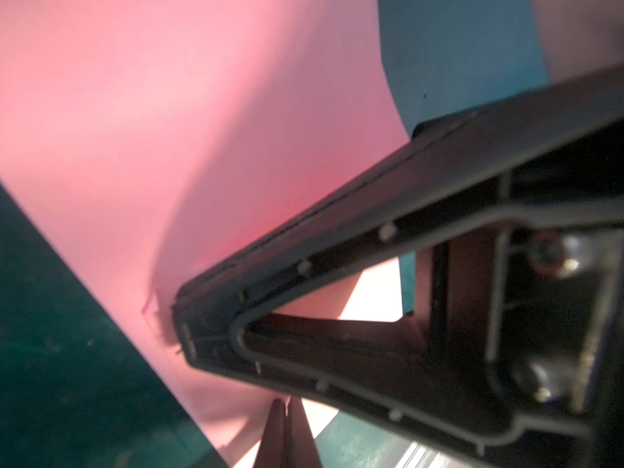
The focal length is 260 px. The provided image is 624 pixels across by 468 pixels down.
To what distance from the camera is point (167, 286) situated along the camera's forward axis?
56 mm

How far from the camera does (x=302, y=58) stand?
0.068m

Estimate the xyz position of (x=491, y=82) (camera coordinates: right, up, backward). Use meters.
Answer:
(0.093, 0.074, -0.151)

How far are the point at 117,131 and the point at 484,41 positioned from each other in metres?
0.159

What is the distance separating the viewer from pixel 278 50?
0.208ft

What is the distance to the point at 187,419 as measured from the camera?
6.8 centimetres

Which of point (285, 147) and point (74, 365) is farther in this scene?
point (285, 147)

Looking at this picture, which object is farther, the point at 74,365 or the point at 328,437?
the point at 328,437

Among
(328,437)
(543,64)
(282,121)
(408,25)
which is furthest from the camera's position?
(543,64)

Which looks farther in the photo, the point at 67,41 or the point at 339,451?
the point at 339,451

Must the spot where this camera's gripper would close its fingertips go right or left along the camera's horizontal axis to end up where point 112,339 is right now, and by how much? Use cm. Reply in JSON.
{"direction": "left", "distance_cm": 3.3}

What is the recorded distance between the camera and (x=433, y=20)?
0.341 ft

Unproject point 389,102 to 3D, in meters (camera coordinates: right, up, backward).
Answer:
(0.027, 0.043, -0.098)

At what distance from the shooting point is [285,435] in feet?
0.228

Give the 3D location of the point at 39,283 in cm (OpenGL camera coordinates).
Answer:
(-4.9, -0.8, -4.2)

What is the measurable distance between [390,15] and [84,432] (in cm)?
13.3

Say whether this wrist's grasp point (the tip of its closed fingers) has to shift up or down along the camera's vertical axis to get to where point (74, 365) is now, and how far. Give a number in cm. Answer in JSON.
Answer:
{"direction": "up", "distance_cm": 3.0}

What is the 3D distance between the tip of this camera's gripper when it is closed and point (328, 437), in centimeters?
4.7

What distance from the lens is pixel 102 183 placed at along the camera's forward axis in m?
0.045

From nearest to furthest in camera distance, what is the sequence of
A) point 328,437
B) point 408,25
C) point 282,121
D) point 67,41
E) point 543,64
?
point 67,41
point 282,121
point 408,25
point 328,437
point 543,64

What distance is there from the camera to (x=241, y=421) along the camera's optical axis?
0.268ft

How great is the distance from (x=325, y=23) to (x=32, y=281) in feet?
0.277

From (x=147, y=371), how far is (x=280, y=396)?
1.86 inches

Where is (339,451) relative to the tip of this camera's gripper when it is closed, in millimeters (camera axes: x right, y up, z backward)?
(23, -47, -38)

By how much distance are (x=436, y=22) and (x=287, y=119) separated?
0.257ft

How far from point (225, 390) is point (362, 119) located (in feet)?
0.299

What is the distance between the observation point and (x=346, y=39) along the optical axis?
0.078 metres
